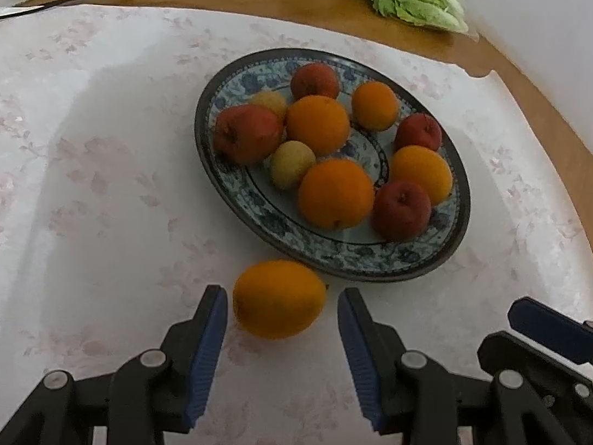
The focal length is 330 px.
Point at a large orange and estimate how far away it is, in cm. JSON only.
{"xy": [337, 194], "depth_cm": 14.5}
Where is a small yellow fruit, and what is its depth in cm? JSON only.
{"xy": [292, 160], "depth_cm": 15.9}
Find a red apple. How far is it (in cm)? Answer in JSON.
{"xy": [401, 209], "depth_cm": 15.4}
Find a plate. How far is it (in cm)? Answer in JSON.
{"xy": [352, 254], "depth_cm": 15.9}
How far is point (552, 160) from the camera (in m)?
0.325
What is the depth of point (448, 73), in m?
0.319
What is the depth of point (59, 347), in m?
0.108
